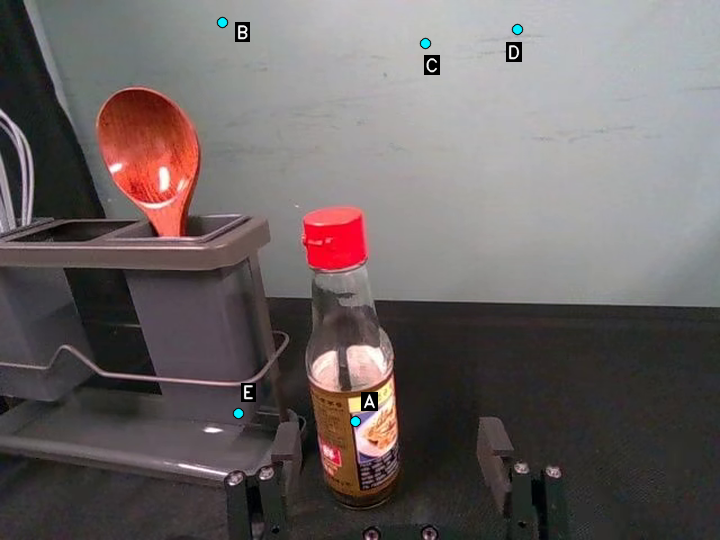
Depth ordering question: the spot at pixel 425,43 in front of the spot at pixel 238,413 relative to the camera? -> no
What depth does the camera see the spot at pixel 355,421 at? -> I'd say 23.7 cm.
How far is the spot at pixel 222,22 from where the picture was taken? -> Maybe 71.8 cm.
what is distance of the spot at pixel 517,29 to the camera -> I'd say 63.6 cm.
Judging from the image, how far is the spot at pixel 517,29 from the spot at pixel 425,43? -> 13.3 cm or so.
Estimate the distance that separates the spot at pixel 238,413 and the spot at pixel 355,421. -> I get 7.5 cm.
